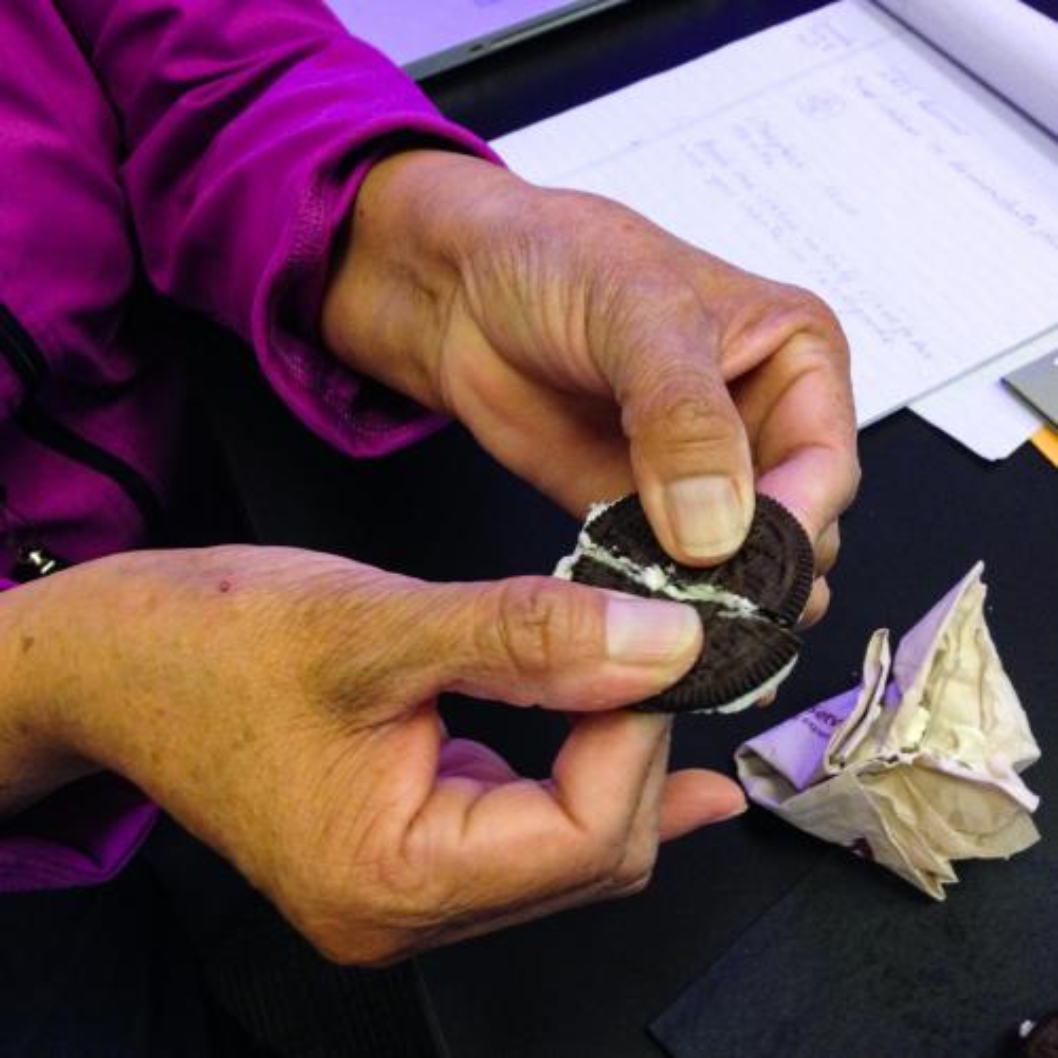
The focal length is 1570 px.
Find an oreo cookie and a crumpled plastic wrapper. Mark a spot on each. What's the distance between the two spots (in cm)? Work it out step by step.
Oreo cookie: at (716, 593), depth ≈ 28.1 cm
Crumpled plastic wrapper: at (908, 754), depth ≈ 30.4 cm
Difference in the image plane ≈ 5.1 cm
Depth difference = 30.4 − 28.1 = 2.3 cm
Straight-line distance = √(difference in the image plane² + depth difference²) = √(5.1² + 2.3²) = 5.6 cm
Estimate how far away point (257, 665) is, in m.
0.27
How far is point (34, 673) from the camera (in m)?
0.29
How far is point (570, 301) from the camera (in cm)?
31.8
